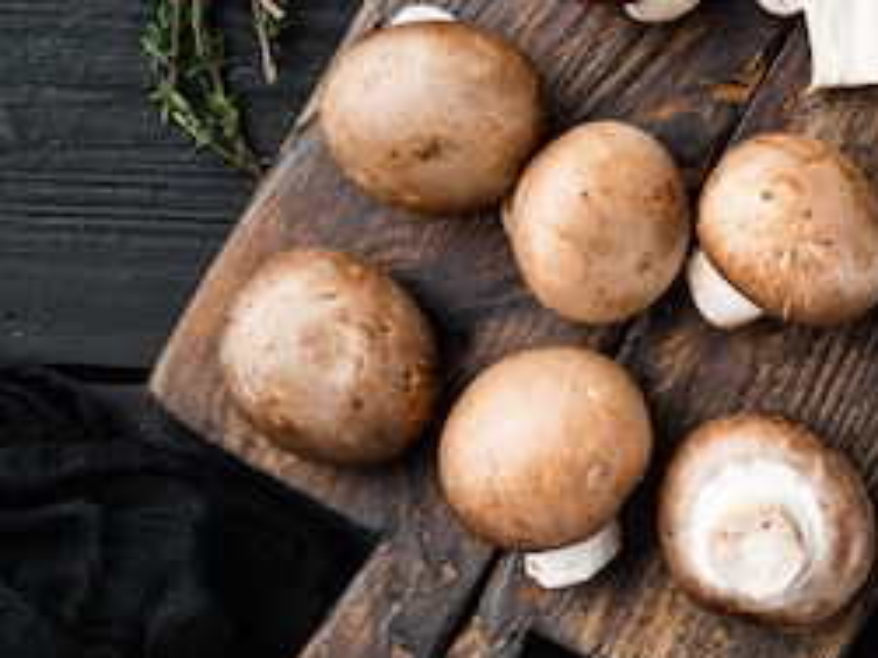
### will need to grip the mushroom cap @ [432, 113], how wide is it
Use a full sentence.
The breadth of the mushroom cap @ [432, 113] is about 5.2 cm.

### Does the brown champignon mushroom @ [547, 456] measure less than 3 cm from side to side? Answer yes or no.
No.

